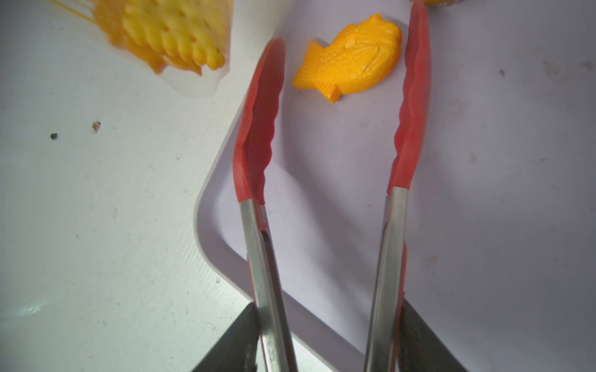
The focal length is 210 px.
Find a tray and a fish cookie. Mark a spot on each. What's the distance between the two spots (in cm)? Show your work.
Tray: pixel (483, 194), depth: about 11.4 cm
Fish cookie: pixel (350, 61), depth: about 11.9 cm
Difference across the image: about 10.1 cm
Depth difference = 11.9 - 11.4 = 0.5 cm
Total distance = sqrt(difference across the image^2 + depth difference^2) = sqrt(10.1^2 + 0.5^2) = 10.1 cm
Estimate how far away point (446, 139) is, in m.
0.12
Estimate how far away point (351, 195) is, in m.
0.13
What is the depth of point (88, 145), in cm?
19.0
